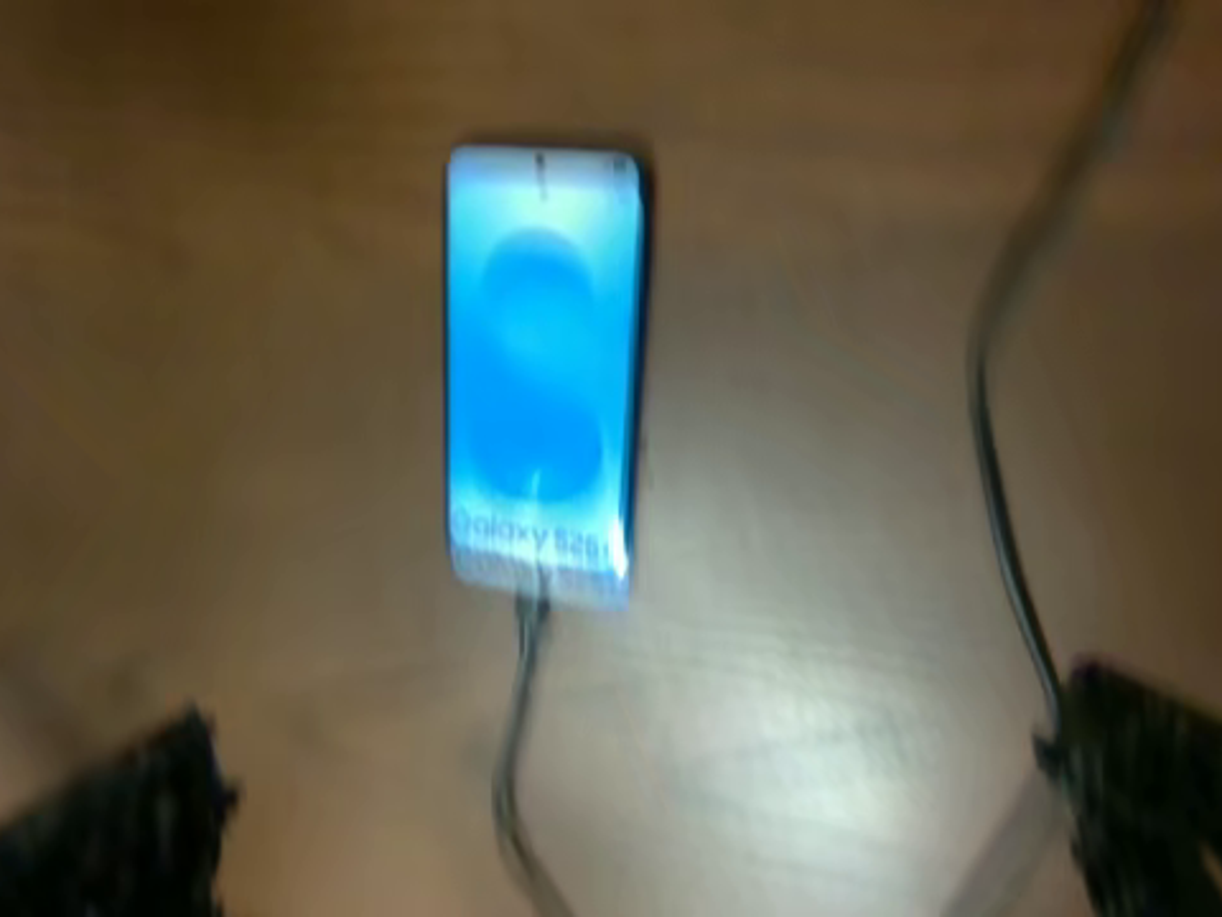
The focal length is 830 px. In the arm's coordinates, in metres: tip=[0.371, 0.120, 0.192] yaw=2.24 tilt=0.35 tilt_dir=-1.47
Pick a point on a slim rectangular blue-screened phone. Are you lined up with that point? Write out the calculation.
Slim rectangular blue-screened phone: at (548, 207)
Going straight down, the gripper lands at: (785, 423)
Offset right in the picture ≈ -0.081 m
Offset up in the picture ≈ 0.070 m
Picture right, in the arm's axes = (cos(yaw), sin(yaw)) = (cos(2.24), sin(2.24)) = (-0.620, 0.784)
Picture up, in the arm's axes = (-sin(yaw), cos(yaw)) = (-0.784, -0.620)
Move = offset right · picture right + offset up · picture up = -0.081 · (-0.620, 0.784) + 0.070 · (-0.784, -0.620) = (-0.005, -0.107) m
Target = tip + move = (0.371, 0.120) + (-0.005, -0.107) = (0.366, 0.013) m
Length of the move = √((-0.005)² + (-0.107)²) = 0.107 m
Lined up (within 0.02 m)? 0.107 ≥ 0.02, so no
